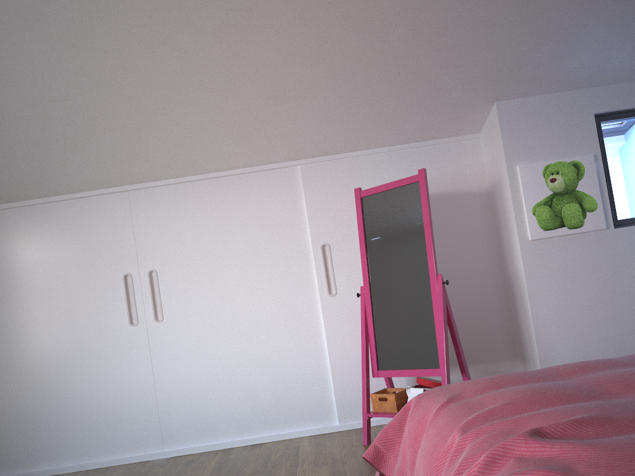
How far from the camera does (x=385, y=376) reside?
3.19 meters

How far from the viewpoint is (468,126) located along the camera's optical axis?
141 inches

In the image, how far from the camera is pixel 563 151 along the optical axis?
3320 millimetres

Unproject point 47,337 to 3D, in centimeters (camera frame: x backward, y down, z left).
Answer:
(-357, 64, 174)

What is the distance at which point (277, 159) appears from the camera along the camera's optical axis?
3617mm

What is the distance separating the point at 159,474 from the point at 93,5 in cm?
242

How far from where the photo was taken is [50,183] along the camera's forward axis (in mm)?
3465

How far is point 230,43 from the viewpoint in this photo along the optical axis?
8.29 ft

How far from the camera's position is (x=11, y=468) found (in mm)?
3482

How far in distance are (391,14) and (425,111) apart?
35.6 inches

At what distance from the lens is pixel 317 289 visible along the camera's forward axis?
361cm

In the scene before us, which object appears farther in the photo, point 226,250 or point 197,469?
point 226,250

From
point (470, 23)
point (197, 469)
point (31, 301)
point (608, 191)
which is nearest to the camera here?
point (470, 23)

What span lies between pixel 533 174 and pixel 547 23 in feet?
2.86

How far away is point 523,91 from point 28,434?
3.69 meters

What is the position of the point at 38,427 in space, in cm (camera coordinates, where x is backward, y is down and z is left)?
(-351, 121, 178)

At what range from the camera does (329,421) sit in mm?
3527

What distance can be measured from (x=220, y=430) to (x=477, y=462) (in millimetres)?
2497

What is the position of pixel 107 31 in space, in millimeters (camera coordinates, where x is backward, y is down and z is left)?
(-2346, -846, 862)

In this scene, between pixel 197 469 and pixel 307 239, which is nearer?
pixel 197 469

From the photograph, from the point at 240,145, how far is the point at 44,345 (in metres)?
1.81

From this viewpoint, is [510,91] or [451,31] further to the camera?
[510,91]

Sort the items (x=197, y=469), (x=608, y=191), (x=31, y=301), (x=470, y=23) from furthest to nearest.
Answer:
1. (x=31, y=301)
2. (x=608, y=191)
3. (x=197, y=469)
4. (x=470, y=23)
